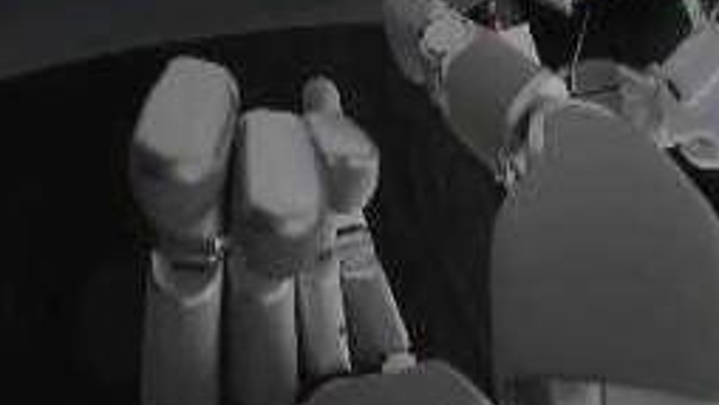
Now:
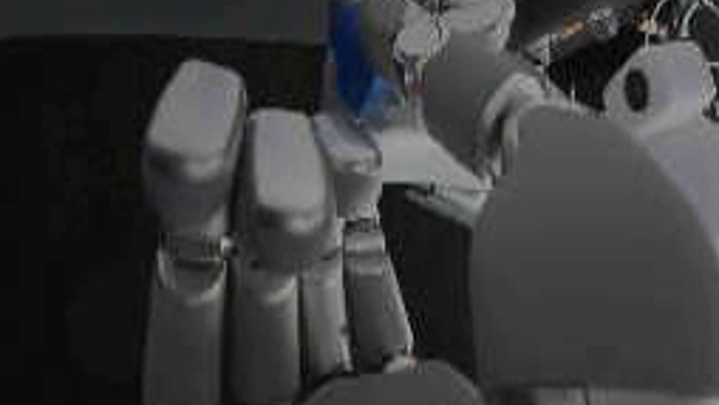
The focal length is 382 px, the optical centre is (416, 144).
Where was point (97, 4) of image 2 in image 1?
[204, 11]
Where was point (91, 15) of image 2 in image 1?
[195, 23]
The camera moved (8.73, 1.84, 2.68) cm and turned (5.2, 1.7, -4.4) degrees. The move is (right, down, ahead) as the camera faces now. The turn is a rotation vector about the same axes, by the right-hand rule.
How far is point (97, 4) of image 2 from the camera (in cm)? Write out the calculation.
Match in image 1: (204, 11)
Lens distortion: too large to triangulate
Depth by eye ≈ 22.5 cm
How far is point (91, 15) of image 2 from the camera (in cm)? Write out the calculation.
Match in image 1: (195, 23)
Lens distortion: too large to triangulate
Depth by eye ≈ 23.1 cm
